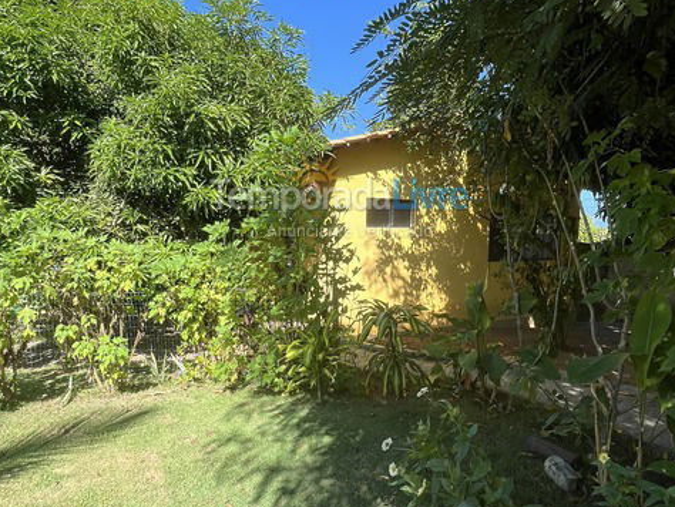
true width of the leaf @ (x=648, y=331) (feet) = 0.3
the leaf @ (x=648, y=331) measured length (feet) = 0.8
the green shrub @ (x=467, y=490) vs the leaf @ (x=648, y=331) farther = green shrub
